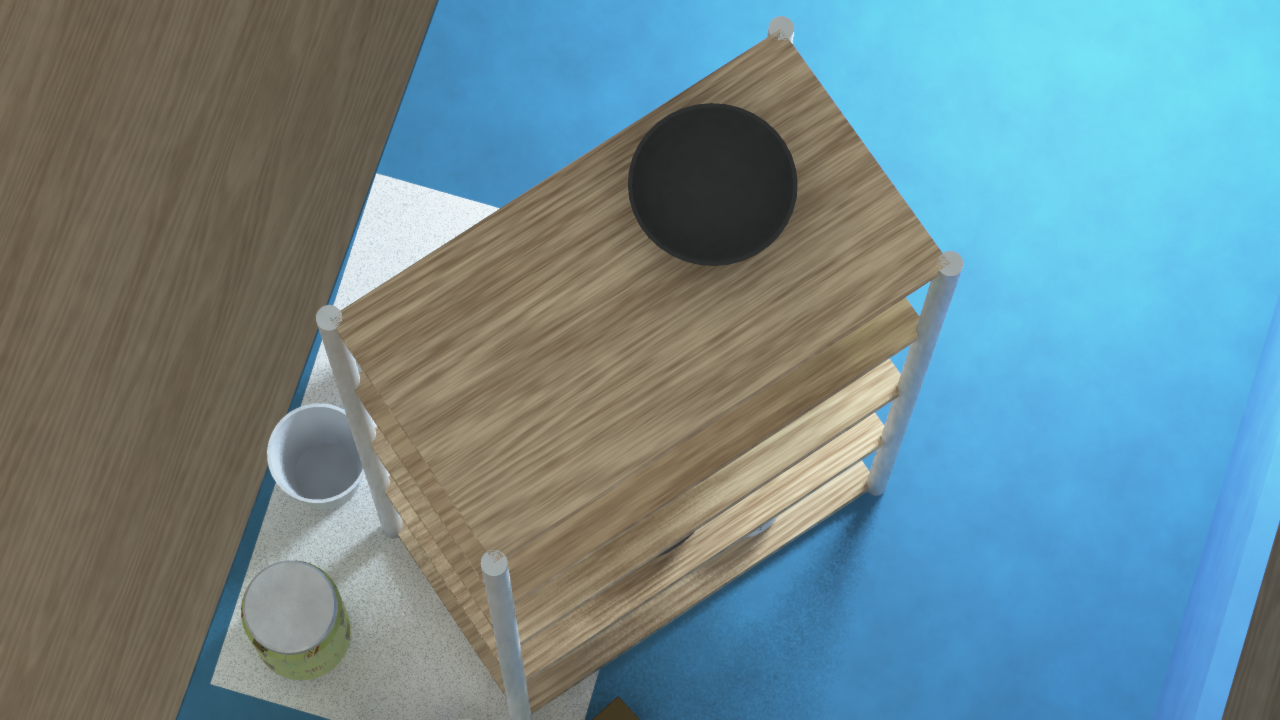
If I'm looking through this camera, how far away is the cup seen at column 315, row 456? Round it. Tell me briefly. About 11 feet.
If I'm looking through this camera, how far away is the bowl seen at column 712, row 184? Round it. Tell me briefly. About 8 feet.
If I'm looking through this camera, how far away is the jar seen at column 296, row 620? Round it. Tell me briefly. About 10 feet.
